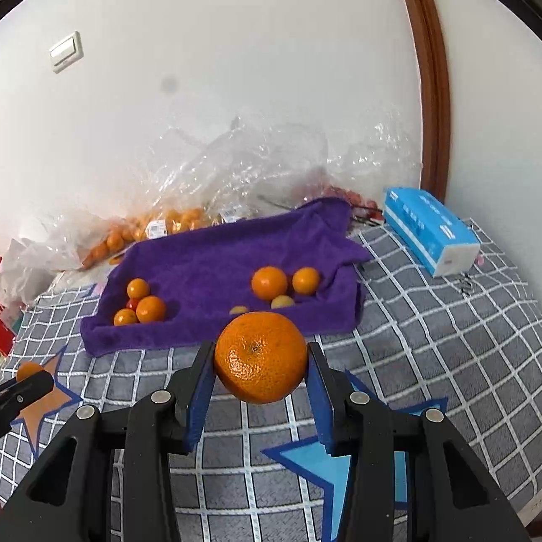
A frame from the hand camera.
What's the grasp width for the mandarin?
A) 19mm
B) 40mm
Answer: B
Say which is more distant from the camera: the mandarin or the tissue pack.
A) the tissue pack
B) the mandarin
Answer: A
